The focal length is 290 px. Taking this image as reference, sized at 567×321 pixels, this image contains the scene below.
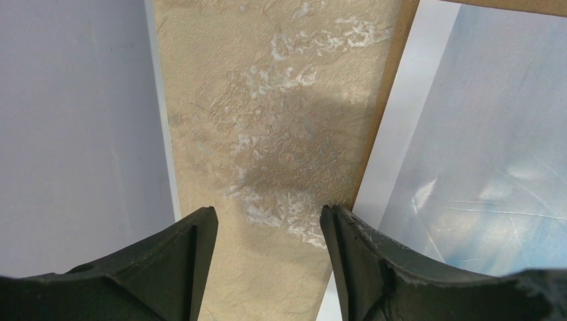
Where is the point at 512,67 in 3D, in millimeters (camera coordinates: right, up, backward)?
(84, 36, -106)

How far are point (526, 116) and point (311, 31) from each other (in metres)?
0.093

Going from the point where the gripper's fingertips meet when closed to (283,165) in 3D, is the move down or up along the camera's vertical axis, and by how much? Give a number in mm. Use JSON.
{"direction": "up", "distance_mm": 24}

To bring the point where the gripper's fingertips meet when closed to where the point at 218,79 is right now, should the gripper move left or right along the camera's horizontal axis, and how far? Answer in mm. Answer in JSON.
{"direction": "left", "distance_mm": 29}

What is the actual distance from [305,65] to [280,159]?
4.9 centimetres

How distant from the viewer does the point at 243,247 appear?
18.0cm

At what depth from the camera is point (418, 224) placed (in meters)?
0.134

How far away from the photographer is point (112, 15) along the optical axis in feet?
0.569

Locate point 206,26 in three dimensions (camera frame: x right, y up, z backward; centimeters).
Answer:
(-4.2, 7.1, -14.8)

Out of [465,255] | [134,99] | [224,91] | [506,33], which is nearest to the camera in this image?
[506,33]

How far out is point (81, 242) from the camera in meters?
0.182

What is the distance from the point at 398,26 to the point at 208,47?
9.3cm

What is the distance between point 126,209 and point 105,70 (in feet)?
0.317

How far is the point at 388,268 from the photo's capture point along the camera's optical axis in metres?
0.072

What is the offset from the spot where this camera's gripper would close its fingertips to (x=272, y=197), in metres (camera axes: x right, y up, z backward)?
(-0.001, 0.006, -0.013)

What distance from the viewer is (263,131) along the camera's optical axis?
0.153 metres

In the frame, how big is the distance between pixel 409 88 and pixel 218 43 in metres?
0.097

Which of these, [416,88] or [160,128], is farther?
[160,128]

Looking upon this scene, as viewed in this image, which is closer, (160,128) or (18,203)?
(18,203)

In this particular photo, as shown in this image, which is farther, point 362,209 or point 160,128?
point 160,128

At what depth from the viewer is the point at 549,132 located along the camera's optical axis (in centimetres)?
10.7

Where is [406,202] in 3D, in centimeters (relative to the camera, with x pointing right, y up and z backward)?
(5.5, -1.8, -13.3)

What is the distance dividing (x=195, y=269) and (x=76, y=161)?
11.9cm

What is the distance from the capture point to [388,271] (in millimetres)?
71

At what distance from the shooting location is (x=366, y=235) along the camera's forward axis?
10.0 centimetres

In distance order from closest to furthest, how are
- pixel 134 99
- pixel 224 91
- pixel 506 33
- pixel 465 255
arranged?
pixel 506 33
pixel 465 255
pixel 224 91
pixel 134 99

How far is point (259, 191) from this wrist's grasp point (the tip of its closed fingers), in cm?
2.0
